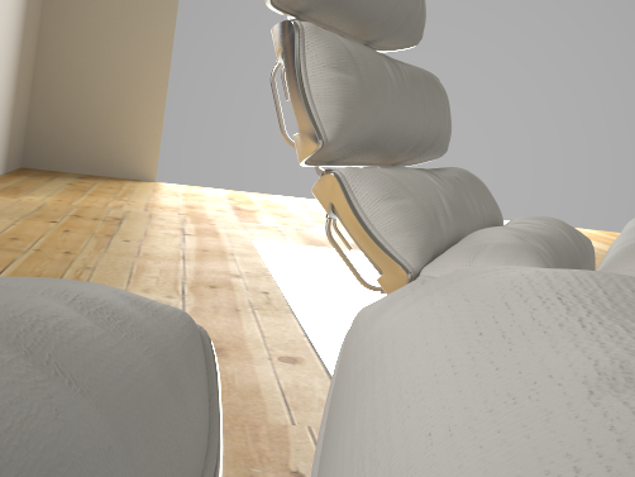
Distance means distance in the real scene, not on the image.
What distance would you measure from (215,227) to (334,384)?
13.1 feet

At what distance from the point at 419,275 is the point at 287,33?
250 mm

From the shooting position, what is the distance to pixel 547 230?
1236 millimetres

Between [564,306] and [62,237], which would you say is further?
[62,237]

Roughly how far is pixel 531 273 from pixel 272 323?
218 cm

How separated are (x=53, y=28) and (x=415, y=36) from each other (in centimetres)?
522

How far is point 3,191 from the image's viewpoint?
479 centimetres

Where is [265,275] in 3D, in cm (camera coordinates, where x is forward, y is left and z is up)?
(316, 14, -10)

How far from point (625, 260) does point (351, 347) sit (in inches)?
25.7

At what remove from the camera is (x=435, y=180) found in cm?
117

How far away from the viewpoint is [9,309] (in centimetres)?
27

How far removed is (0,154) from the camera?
18.4 ft

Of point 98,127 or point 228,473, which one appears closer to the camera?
point 228,473

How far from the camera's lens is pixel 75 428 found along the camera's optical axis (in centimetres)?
25

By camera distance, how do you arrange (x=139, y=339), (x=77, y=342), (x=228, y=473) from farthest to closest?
(x=228, y=473), (x=139, y=339), (x=77, y=342)

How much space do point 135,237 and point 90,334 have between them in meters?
3.45

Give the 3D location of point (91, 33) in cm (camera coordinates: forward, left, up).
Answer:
(640, 128, 116)

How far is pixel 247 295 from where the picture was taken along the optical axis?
9.07ft

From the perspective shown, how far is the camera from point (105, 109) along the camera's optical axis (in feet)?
21.2

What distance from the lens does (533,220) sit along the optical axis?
4.29 ft

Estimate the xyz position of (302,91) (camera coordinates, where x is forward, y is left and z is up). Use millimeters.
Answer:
(1010, 13, 132)

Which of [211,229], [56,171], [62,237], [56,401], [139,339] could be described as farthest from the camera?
[56,171]

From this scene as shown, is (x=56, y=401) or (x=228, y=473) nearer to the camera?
(x=56, y=401)
